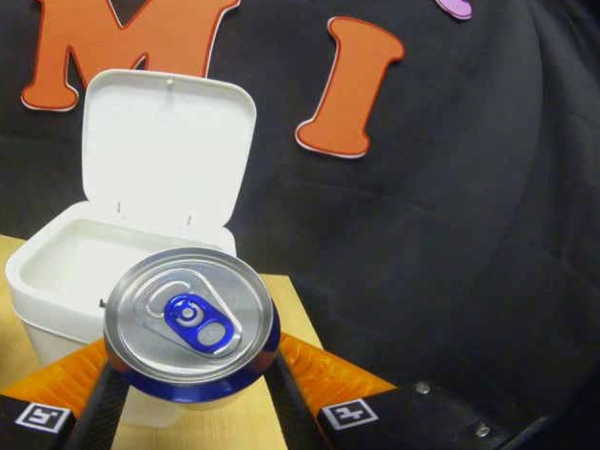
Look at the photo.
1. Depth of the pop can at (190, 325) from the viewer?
Its depth is about 9.8 cm.
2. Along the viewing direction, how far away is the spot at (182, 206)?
Roughly 34.1 cm from the viewpoint.
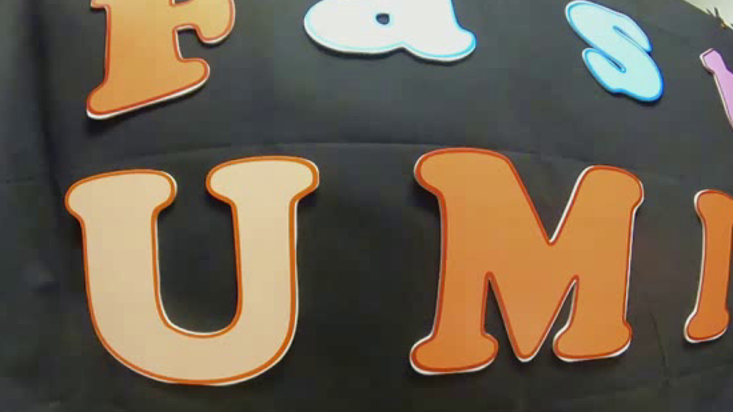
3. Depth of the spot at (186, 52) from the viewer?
Its depth is about 55.5 cm.
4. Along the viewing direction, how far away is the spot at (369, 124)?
Roughly 55.5 cm from the viewpoint.
